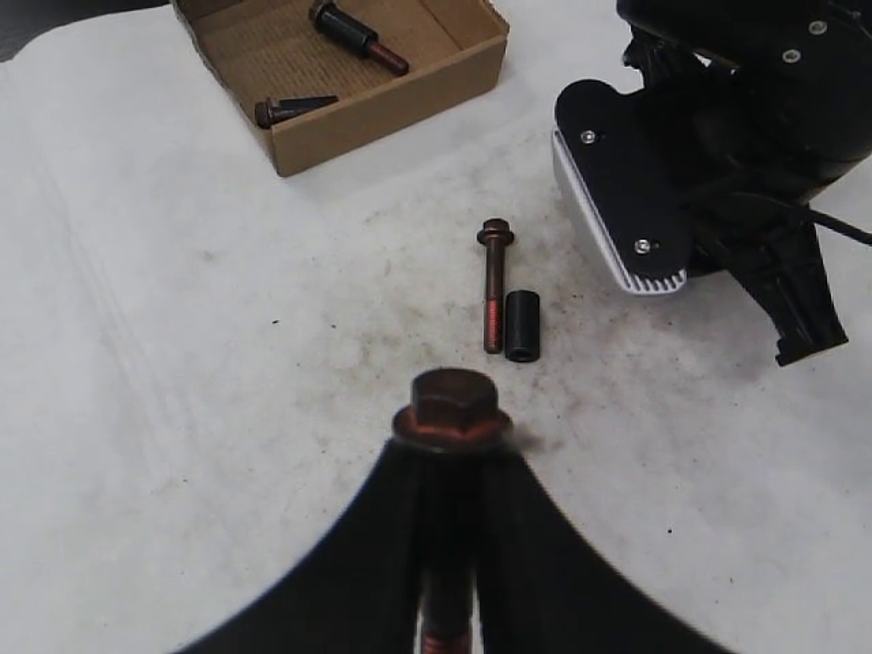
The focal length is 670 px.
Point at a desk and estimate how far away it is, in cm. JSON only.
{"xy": [203, 409], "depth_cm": 31.9}
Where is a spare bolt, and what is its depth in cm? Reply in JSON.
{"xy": [493, 289], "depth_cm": 34.8}
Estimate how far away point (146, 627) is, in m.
0.275
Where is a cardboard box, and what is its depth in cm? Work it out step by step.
Position in the image: (394, 106)
Opposite edges: (226, 87), (492, 87)
Span in pixels = 492 − 226 = 266 px
True span ≈ 16.4 cm
Depth = focal length × true span ÷ span in pixels = 670 × 16.4 ÷ 266 = 41.3 cm
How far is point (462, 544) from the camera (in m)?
0.106
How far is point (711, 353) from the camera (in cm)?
34.9
